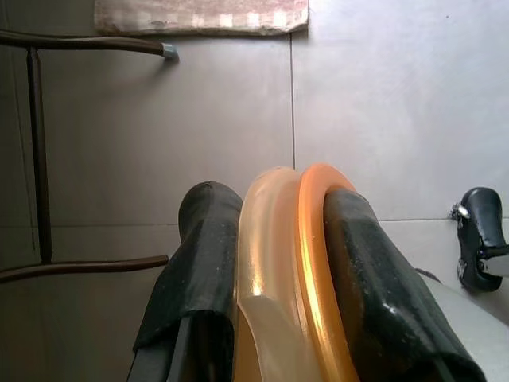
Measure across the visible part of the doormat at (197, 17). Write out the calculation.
True size ≈ 42.4 cm
Edge pixels: (95, 17), (308, 17)
Apparent size = 308 - 95 = 213 px
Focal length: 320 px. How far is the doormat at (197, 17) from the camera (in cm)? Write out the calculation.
Distance = focal length · true size / apparent size = 320 · 42.4 / 213 = 63.7 cm
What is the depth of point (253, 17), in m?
0.618
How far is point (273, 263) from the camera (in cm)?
6.9
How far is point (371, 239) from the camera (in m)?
0.066
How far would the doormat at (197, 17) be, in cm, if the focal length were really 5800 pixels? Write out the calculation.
Distance = focal length · true size / apparent size = 5800 · 42.4 / 213 = 1154.6 cm
